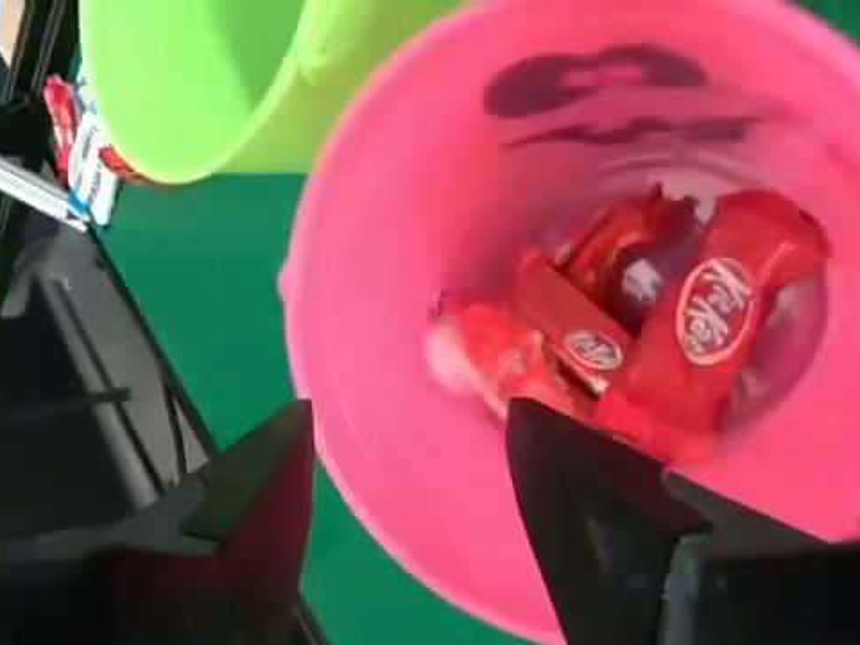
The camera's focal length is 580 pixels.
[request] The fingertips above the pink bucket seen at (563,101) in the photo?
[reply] no
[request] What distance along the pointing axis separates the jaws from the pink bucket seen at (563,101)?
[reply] roughly 8.3cm
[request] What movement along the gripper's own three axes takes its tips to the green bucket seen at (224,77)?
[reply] left 8.2cm, up 6.9cm, forward 21.8cm
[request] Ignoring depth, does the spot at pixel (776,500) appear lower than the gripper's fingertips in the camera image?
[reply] yes
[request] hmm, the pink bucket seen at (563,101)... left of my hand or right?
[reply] right
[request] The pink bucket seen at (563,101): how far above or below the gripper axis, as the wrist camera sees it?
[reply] up 5.7cm
